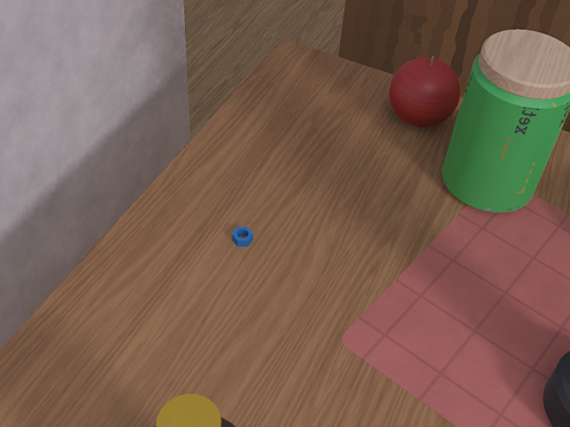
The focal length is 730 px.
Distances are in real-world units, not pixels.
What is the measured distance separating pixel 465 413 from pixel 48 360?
1.023 feet

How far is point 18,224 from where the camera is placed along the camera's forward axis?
0.765 metres

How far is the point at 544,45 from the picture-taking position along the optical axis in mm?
617

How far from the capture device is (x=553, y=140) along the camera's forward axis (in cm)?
62.9

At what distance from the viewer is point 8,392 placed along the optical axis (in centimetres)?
53.2

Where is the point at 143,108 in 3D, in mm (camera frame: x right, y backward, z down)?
(-175, -916, -131)

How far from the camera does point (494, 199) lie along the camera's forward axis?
66.6 centimetres

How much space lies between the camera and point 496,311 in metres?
0.606

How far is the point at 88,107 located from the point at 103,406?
384 mm

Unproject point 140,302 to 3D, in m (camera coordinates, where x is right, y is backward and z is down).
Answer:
(-0.116, -0.593, 0.071)

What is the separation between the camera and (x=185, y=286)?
60.6 centimetres

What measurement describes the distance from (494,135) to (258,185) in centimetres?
21.9

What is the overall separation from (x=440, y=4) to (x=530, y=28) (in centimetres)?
12.6

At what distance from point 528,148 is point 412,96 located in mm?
144

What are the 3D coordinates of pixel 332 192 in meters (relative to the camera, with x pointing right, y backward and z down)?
(0.045, -0.692, -0.020)

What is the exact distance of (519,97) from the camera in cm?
59.0

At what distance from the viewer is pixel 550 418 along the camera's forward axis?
0.532 metres
